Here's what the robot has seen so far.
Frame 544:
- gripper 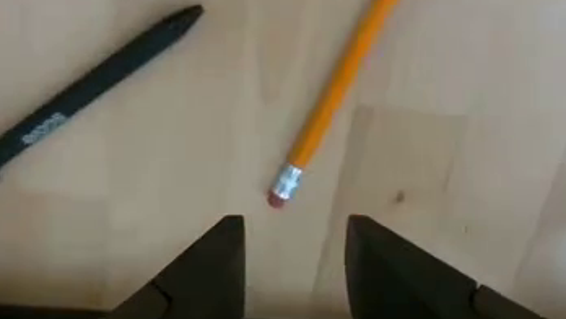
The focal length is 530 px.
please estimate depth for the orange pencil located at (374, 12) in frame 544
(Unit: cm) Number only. 19.3
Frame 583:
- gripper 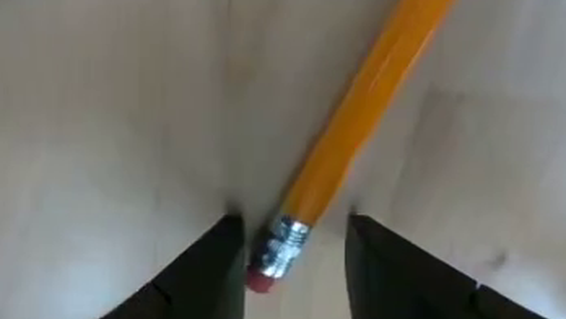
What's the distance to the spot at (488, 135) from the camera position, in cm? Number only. 10.3
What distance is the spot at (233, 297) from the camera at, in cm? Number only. 8.3
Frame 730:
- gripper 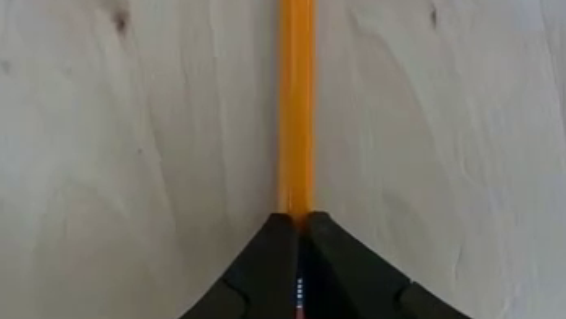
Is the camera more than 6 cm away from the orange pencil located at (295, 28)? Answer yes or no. yes
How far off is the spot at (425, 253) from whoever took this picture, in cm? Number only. 10.7
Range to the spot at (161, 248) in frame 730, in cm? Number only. 9.4
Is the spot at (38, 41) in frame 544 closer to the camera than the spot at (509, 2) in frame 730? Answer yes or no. no
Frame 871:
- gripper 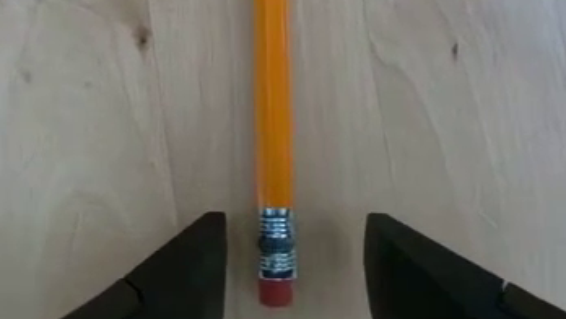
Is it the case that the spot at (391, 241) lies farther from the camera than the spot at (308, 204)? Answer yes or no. no
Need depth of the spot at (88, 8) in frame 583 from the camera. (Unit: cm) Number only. 7.9
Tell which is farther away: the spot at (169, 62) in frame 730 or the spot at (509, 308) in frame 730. spot at (509, 308) in frame 730
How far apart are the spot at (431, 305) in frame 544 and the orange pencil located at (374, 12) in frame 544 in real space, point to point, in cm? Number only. 14.4
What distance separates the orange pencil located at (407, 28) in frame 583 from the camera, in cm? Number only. 8.7
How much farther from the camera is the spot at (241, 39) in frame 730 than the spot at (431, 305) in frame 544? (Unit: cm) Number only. 2.5
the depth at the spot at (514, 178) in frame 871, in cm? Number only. 12.5
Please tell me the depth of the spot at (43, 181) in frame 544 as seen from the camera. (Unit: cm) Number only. 20.0
